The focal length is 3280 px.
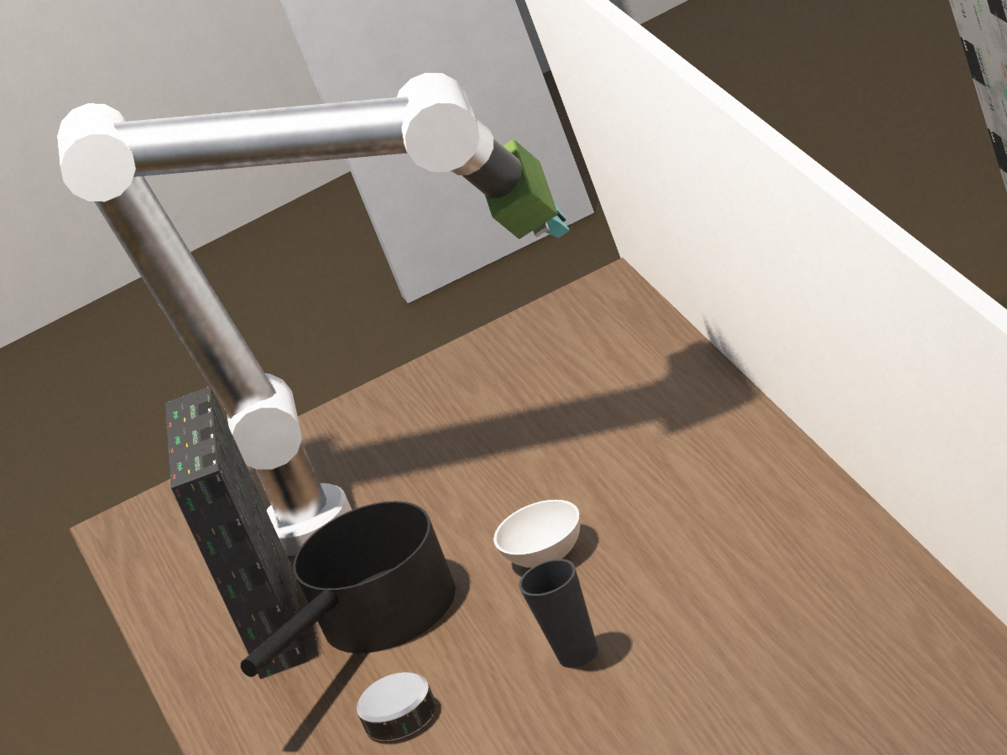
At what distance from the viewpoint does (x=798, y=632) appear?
3.540 m

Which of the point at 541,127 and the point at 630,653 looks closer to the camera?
the point at 630,653

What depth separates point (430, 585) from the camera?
12.407ft

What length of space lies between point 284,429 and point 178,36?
2.438m

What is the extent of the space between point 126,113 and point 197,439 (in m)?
2.597

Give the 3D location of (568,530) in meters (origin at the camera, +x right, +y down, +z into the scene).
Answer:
(0.076, 0.180, 3.847)

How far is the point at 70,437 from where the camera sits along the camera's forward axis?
5.926 meters

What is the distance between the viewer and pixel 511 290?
583.0 cm

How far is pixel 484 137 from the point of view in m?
3.755

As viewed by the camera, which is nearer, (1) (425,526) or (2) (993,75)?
(1) (425,526)

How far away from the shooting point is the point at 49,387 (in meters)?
6.127

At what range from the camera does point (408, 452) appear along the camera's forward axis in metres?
4.153

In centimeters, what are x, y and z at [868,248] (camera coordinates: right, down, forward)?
(36.2, -12.8, 325.4)

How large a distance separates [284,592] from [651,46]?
0.769 metres

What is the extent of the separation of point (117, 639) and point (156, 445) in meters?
0.595

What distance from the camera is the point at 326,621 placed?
12.446ft

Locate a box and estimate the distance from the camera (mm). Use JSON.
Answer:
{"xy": [231, 524], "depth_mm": 3721}

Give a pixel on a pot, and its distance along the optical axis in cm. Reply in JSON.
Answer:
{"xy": [367, 582], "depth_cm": 373.7}

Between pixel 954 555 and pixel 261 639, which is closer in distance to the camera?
pixel 954 555
